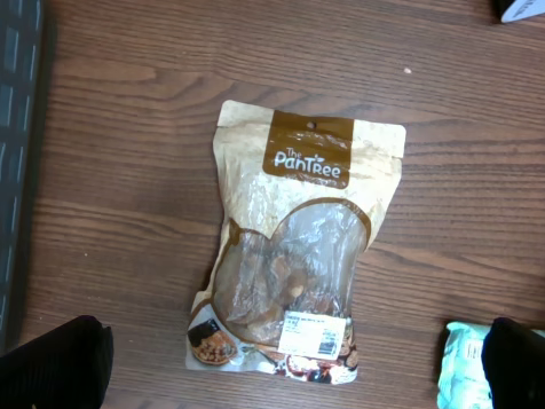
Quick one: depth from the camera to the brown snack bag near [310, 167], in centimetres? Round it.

30 centimetres

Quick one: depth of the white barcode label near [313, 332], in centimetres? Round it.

30 centimetres

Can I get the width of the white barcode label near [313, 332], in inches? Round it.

2 inches

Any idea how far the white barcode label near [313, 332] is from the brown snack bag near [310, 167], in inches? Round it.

5 inches

